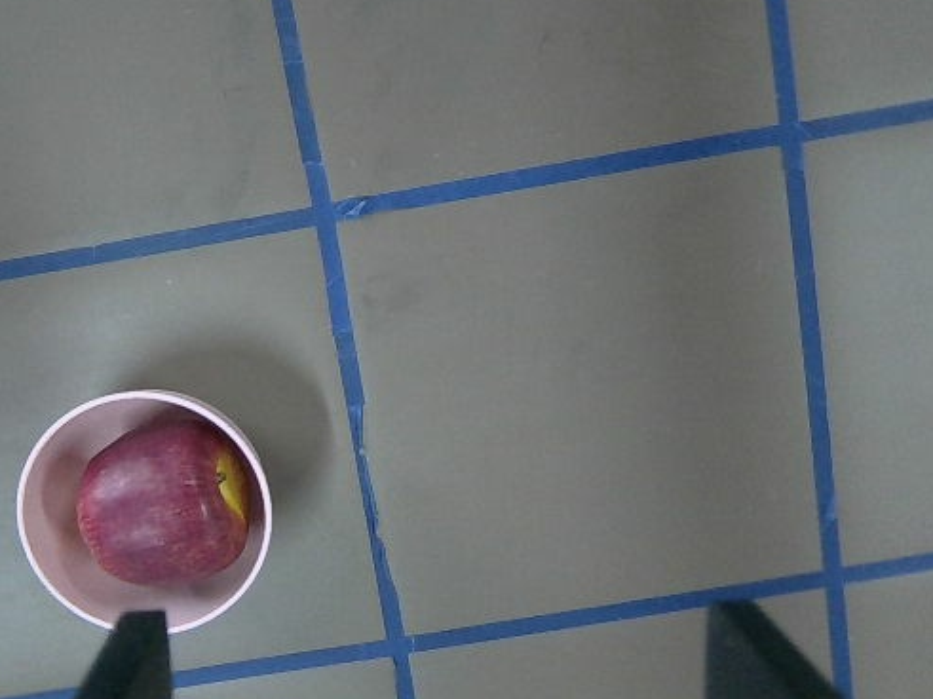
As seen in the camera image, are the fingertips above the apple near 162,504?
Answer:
No.
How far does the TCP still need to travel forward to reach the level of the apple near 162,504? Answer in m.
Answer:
0.233m.
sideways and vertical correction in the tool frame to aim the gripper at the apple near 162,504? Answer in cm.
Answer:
Left by 10.6cm and down by 5.5cm.
